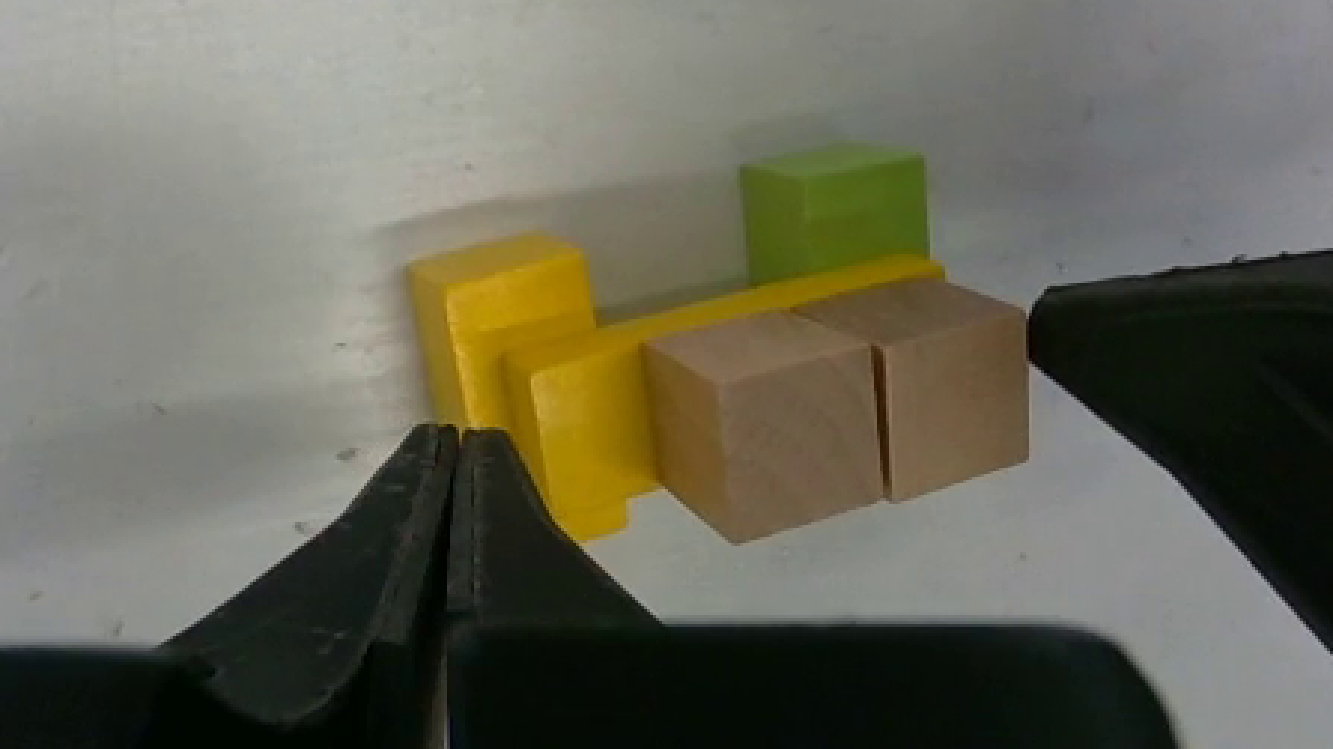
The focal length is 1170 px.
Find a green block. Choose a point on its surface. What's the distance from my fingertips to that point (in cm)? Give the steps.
Where the fingertips would meet: at (449, 509), depth ≈ 14.8 cm
Green block: at (830, 207), depth ≈ 20.1 cm
Ahead = object depth - fingertip depth = 20.1 - 14.8 = 5.3 cm
Right of the fingertips ≈ 6.3 cm
Down from the fingertips ≈ -4.3 cm
Distance = √(ahead² + right² + down²) = √(5.3² + 6.3² + (-4.3)²) = 9.3 cm
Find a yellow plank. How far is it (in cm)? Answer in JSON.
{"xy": [585, 434], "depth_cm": 18.2}
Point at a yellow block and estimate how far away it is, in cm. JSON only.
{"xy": [508, 314], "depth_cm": 18.7}
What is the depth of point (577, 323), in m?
0.190
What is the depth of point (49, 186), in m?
0.184
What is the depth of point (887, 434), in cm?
17.0
